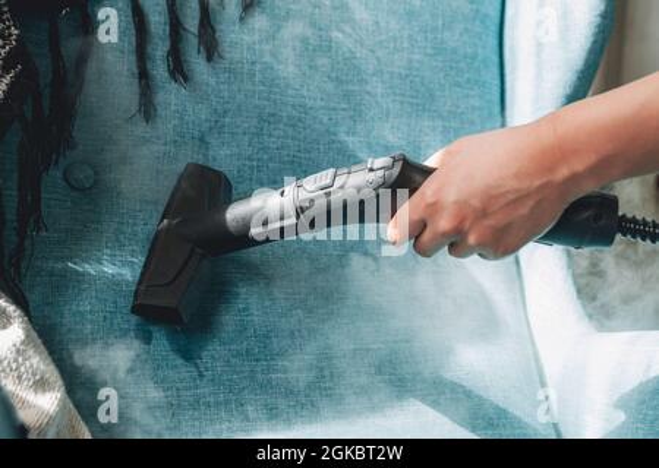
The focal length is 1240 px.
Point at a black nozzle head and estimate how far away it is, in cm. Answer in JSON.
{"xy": [176, 250], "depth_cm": 100.8}
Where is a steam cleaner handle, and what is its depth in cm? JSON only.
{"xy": [352, 193], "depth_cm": 96.7}
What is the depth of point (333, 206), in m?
0.975
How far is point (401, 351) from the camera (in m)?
1.096
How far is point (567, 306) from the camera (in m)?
1.140
